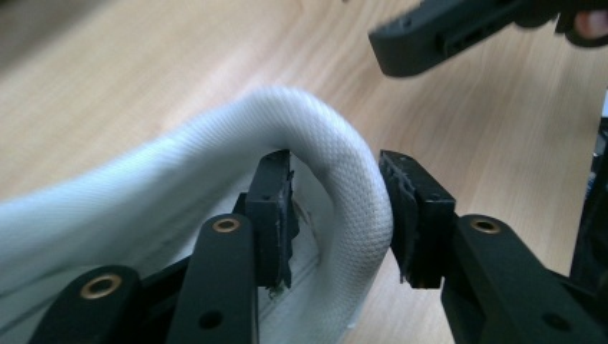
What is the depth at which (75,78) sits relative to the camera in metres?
0.161

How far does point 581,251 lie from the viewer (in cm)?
21.4

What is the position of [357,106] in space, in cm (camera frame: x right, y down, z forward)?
(3.5, -4.2, 20.1)

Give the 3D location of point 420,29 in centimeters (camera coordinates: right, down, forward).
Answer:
(3.6, -4.5, 9.6)

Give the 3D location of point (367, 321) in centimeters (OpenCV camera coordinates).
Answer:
(3.3, 7.7, 15.9)

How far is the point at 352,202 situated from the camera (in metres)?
0.068

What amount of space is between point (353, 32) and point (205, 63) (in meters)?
0.107

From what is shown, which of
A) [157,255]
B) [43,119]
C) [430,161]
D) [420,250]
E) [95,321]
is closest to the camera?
[95,321]

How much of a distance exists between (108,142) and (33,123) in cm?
3.4

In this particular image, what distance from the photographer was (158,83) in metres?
0.172

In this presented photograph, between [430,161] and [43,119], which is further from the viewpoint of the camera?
[430,161]

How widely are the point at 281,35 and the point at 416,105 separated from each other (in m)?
0.103

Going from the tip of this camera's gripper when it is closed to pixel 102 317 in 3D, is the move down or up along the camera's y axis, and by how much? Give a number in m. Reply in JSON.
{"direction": "down", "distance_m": 0.020}

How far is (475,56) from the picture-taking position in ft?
0.809

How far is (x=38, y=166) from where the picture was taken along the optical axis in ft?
0.470

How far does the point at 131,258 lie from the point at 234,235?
8.7 cm

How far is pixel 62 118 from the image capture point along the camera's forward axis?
0.502ft

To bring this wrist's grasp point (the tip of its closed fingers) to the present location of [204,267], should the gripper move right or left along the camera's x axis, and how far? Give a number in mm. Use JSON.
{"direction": "left", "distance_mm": 28}

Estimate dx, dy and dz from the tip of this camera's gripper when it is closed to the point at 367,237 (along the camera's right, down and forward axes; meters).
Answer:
(0.004, 0.012, -0.044)

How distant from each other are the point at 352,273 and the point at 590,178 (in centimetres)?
26.8

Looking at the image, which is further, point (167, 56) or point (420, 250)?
point (167, 56)

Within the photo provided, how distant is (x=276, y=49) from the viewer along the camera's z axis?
199 mm

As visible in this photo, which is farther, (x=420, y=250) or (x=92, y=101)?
(x=92, y=101)

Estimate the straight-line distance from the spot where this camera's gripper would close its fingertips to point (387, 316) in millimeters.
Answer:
95

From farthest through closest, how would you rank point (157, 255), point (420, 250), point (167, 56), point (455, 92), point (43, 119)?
point (455, 92) → point (167, 56) → point (43, 119) → point (157, 255) → point (420, 250)

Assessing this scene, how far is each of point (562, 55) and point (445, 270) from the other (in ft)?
1.044

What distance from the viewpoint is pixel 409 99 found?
0.702 feet
